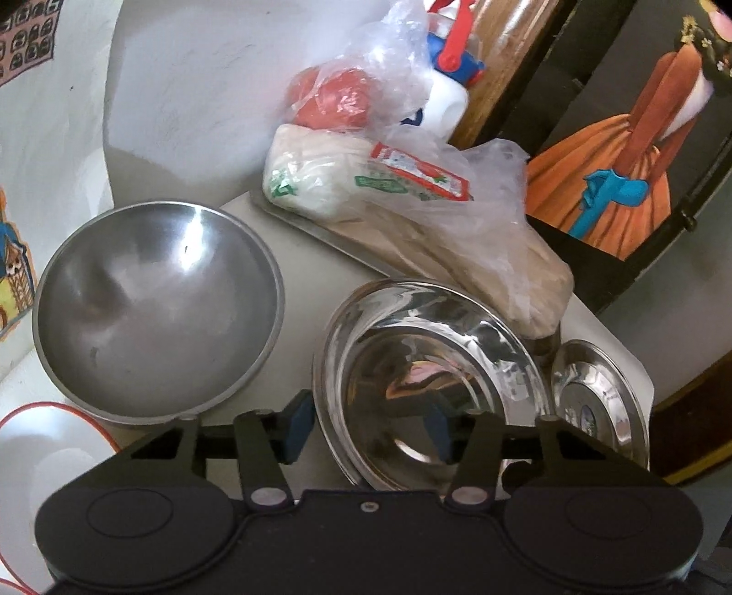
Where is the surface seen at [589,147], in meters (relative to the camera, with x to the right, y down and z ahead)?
(0.482, -0.368, 0.563)

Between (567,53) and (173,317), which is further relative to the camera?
(567,53)

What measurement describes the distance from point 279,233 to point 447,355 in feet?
0.514

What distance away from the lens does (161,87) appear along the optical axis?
13.4 cm

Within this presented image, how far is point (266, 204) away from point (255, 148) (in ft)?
0.168

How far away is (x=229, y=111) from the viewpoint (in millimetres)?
199

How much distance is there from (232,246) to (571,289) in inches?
11.82

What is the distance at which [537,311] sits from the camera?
0.258 metres

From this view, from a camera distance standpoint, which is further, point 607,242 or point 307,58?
point 607,242

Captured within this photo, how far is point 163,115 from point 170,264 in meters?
0.093

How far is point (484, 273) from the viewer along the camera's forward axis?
25.3cm

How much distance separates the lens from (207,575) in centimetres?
3.7

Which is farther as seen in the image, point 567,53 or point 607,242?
point 607,242

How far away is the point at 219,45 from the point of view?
0.479ft

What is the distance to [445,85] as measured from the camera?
260 millimetres

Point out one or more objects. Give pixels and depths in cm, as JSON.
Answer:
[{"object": "flat steel tray", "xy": [320, 229], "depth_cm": 26.1}, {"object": "orange dress", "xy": [632, 151], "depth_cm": 56.2}]

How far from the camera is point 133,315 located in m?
0.149

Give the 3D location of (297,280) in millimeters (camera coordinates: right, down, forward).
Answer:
(-50, -25, 237)
